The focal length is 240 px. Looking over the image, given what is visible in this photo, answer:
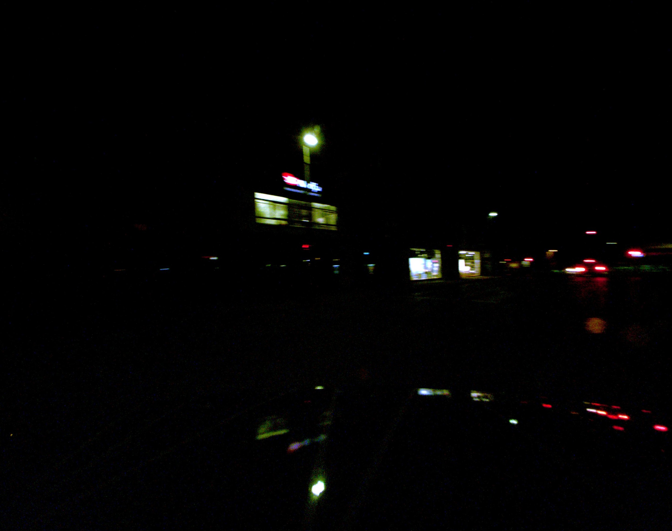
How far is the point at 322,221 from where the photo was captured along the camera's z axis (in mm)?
17031

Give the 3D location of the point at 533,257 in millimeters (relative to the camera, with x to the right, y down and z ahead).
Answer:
(45275, -2551, 54331)

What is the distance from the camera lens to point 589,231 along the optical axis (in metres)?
34.8

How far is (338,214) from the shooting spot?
58.2ft

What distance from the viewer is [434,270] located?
28.1 metres

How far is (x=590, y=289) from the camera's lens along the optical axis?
45.7 feet

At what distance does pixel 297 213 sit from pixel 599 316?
14508 millimetres

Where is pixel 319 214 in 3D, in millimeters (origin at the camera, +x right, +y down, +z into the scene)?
(-1304, -3800, 16746)

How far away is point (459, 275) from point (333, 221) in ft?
69.5

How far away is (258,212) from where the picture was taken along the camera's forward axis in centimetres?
1399

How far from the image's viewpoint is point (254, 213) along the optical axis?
1376cm

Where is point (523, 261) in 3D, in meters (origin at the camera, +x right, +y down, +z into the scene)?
(44.53, -1.48, 56.30)

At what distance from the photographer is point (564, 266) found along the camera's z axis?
238 feet

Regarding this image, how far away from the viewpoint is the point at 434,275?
27426mm
